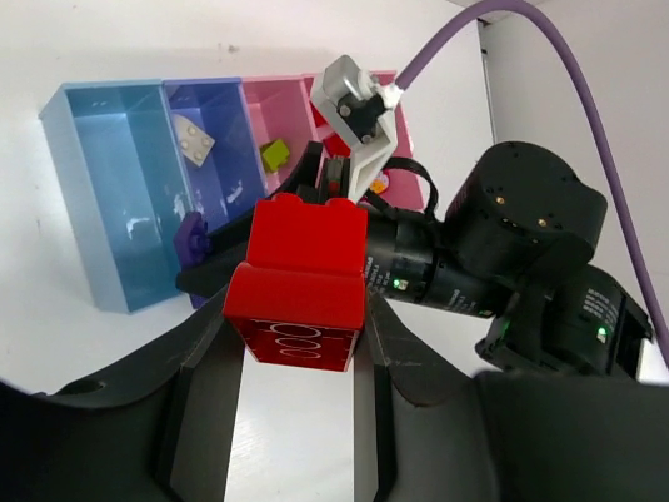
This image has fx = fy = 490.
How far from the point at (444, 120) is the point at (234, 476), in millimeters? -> 577 mm
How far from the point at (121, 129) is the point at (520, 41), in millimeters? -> 751 mm
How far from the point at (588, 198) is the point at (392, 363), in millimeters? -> 201 mm
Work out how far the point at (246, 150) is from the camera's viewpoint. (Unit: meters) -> 0.437 m
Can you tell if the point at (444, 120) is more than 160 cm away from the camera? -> nope
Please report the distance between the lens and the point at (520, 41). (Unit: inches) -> 34.9 in
